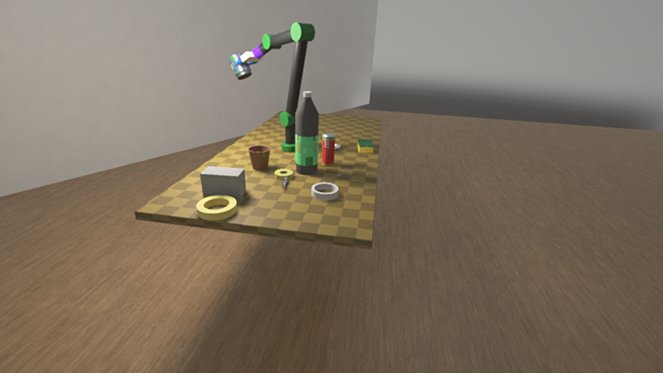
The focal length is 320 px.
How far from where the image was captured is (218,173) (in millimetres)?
1044

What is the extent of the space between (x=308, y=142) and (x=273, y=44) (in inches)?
23.27

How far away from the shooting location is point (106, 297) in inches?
58.44

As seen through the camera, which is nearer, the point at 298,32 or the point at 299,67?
the point at 298,32

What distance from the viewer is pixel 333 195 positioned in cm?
108.5

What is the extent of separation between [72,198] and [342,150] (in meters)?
2.061

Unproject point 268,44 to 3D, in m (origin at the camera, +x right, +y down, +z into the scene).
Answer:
(-0.291, -0.659, 1.502)

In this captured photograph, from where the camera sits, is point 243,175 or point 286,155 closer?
point 243,175

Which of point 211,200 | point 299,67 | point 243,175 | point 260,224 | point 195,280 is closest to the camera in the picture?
point 260,224

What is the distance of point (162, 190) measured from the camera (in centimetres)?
247.7

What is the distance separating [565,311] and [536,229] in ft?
2.546

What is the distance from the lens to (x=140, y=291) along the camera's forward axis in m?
1.522

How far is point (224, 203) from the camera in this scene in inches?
40.22

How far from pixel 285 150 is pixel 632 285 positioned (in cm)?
194.2

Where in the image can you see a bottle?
(306, 136)

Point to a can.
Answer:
[328,149]

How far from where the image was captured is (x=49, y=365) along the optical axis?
1.176 metres

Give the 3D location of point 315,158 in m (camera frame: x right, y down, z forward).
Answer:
(-0.062, -0.111, 1.255)

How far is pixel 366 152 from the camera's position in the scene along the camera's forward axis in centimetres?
153.9
